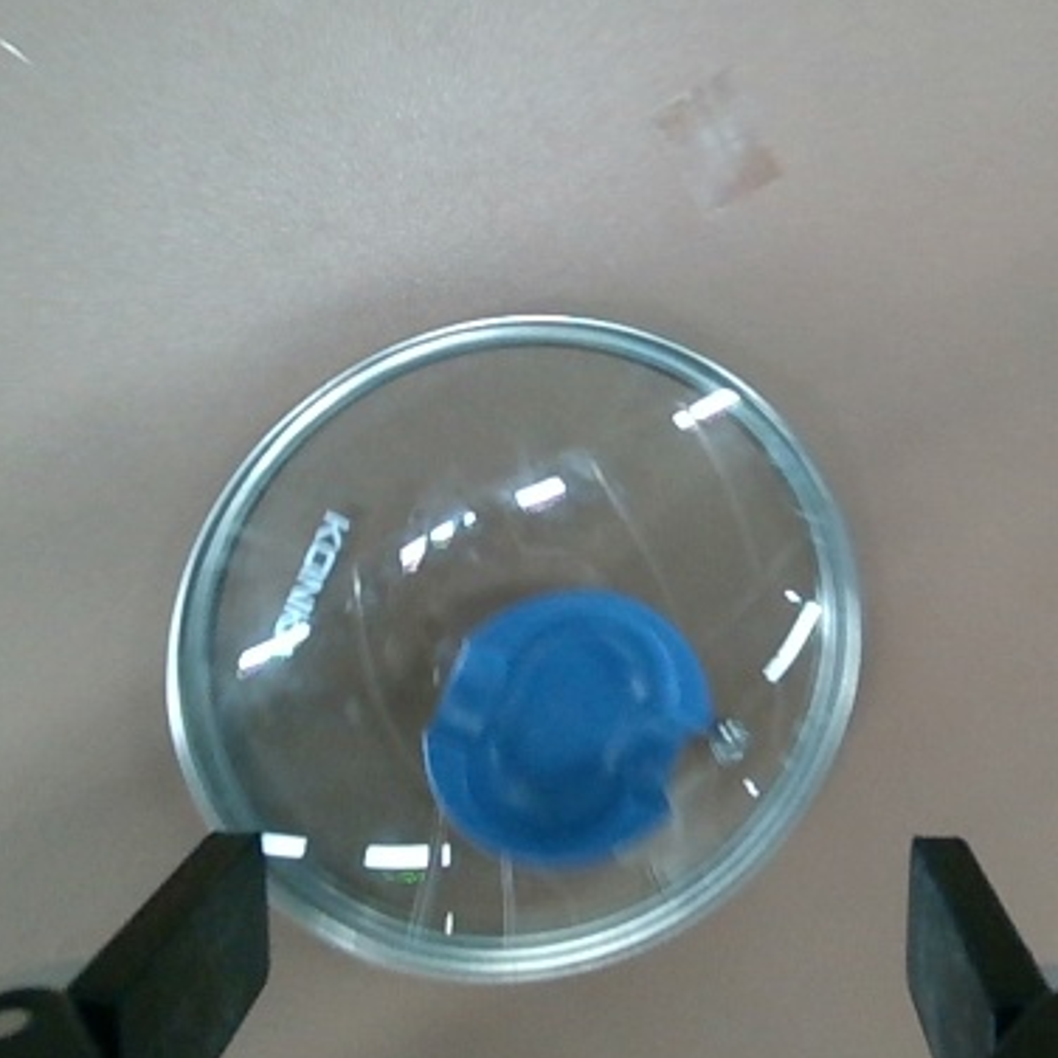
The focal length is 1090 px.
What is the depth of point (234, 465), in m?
0.262
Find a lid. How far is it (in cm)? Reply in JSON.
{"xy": [519, 617], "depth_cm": 22.9}
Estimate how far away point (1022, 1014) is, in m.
0.110
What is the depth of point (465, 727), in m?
0.230
